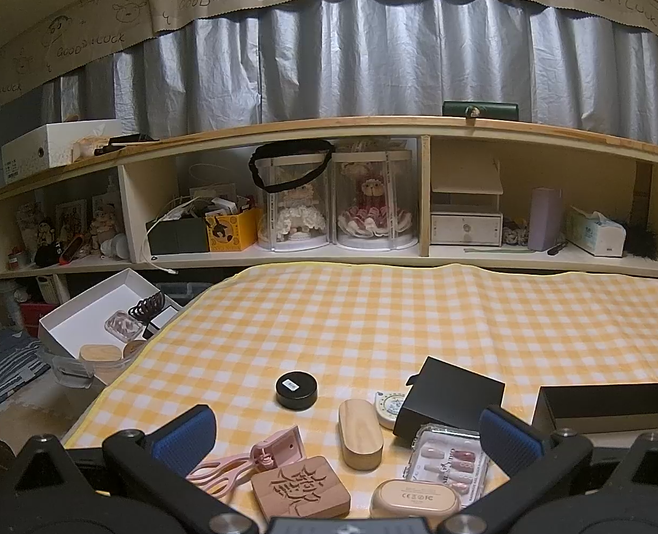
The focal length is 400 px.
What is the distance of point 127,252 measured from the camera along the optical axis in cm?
93.3

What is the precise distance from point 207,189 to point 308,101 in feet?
1.181

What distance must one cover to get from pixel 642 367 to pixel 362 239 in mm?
604

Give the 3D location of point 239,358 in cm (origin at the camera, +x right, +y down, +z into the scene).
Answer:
(-12.0, 12.1, 51.8)

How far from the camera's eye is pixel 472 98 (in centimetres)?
93.7

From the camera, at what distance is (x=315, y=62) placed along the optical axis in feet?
3.237

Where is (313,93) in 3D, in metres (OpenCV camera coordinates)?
(-0.046, -0.473, 1.018)

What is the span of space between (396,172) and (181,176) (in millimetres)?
647

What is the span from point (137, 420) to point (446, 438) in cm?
33.4

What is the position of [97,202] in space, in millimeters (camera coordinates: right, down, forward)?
(-703, -214, 1070)

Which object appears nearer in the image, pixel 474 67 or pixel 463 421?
pixel 463 421

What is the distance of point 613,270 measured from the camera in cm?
71.1

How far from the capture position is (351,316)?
2.017ft

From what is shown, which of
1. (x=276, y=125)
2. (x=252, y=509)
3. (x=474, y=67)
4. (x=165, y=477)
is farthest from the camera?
(x=474, y=67)

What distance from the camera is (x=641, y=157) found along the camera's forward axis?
0.622 meters

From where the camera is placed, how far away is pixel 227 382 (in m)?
0.470

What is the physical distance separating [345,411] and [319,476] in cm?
8.9

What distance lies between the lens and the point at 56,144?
31.97 inches

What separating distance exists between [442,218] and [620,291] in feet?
1.346

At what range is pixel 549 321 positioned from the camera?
57.3cm

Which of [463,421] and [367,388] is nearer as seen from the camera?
[463,421]

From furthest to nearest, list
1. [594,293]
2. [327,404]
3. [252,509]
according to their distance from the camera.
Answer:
[594,293]
[327,404]
[252,509]

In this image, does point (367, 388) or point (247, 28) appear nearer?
point (367, 388)
